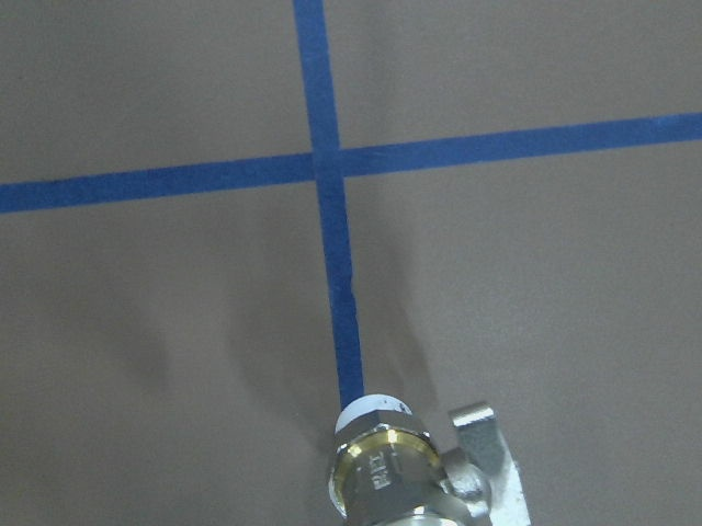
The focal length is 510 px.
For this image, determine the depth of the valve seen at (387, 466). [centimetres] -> 15.8 cm
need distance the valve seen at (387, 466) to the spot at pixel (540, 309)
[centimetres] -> 9.0 cm
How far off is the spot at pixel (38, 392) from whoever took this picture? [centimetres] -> 19.5 cm
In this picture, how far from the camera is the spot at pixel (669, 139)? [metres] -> 0.191 m
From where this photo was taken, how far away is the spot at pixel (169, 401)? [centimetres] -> 20.0 cm
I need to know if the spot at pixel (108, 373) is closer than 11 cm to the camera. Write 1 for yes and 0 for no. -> 0
